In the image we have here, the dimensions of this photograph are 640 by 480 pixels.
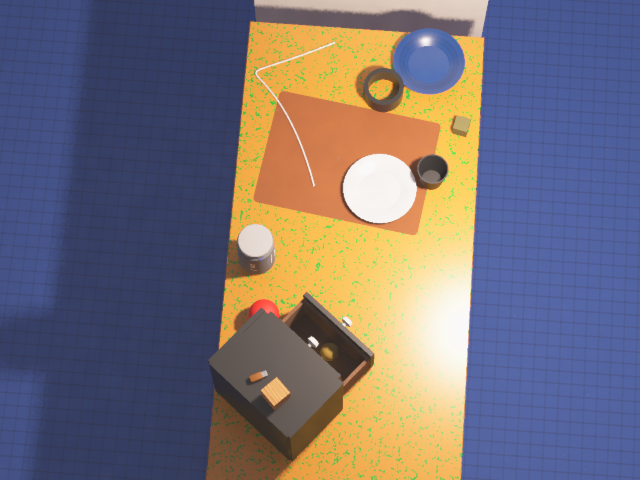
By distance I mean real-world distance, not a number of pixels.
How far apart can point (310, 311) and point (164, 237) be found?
0.938 meters

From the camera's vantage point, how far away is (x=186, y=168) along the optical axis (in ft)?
16.927

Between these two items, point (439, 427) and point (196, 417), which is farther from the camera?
point (196, 417)

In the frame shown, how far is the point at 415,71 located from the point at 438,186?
12.29 inches

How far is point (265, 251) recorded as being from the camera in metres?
4.257

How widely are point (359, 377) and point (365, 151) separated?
573mm

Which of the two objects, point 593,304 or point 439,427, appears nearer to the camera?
point 439,427

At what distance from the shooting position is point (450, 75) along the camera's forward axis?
4.528 metres

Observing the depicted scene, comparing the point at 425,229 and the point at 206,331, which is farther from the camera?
the point at 206,331

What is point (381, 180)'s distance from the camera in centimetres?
444.9

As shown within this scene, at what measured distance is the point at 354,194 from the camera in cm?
443.2

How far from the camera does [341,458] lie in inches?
167.06

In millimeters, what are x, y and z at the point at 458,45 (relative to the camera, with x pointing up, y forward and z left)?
(481, 4539, -342)

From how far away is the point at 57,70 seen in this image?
5.253 metres

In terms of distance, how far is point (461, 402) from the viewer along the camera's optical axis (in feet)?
14.053

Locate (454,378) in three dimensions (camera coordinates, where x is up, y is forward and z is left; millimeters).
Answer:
(-324, 4301, -315)

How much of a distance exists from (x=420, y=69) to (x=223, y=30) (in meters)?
0.935

